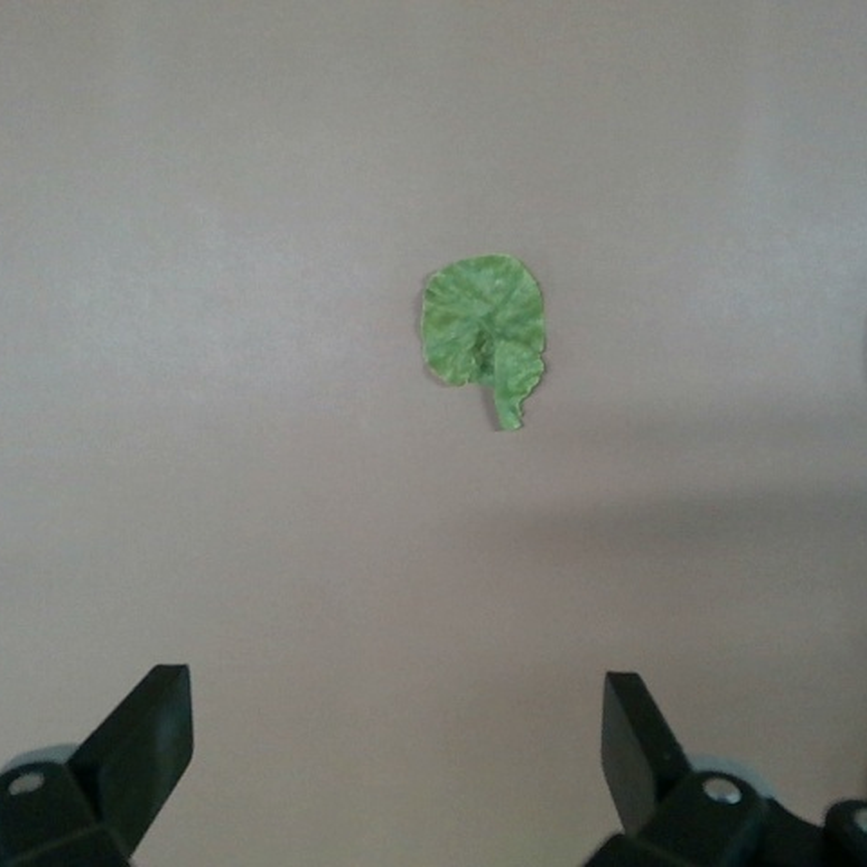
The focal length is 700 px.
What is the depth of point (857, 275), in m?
0.597
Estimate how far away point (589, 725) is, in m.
0.640
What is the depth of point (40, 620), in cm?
62.6
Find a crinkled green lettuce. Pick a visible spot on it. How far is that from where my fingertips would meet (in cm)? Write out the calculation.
Where the fingertips would meet: pixel (398, 706), depth ≈ 16.4 cm
Crinkled green lettuce: pixel (483, 311), depth ≈ 59.4 cm
Ahead = object depth - fingertip depth = 59.4 - 16.4 = 43.0 cm
Right of the fingertips ≈ 4.5 cm
Down from the fingertips ≈ -17.2 cm
Total distance = sqrt(ahead^2 + right^2 + down^2) = sqrt(43.0^2 + 4.5^2 + (-17.2)^2) = 46.5 cm
